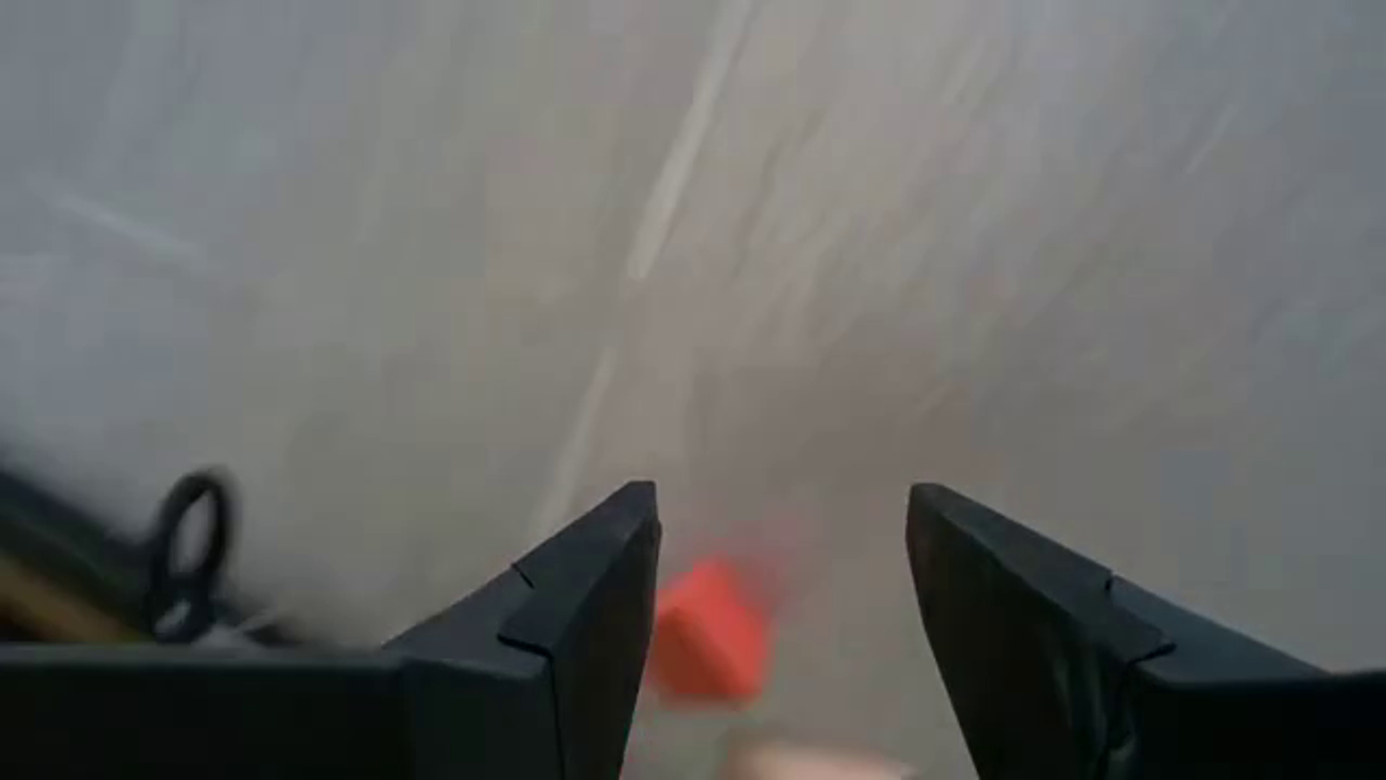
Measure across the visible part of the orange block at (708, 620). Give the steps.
True size: about 4.0 cm
Edge pixels: (708, 562), (708, 703)
Size in the image = 703 - 562 = 141 px
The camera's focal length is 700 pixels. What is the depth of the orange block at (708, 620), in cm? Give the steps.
Depth = focal length * true size / size in the image = 700 * 4.0 / 141 = 19.9 cm
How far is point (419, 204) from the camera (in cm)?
21.8
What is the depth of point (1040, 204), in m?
0.185
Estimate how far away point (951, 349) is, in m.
0.192
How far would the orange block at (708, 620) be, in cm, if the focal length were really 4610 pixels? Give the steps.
Depth = focal length * true size / size in the image = 4610 * 4.0 / 141 = 130.8 cm
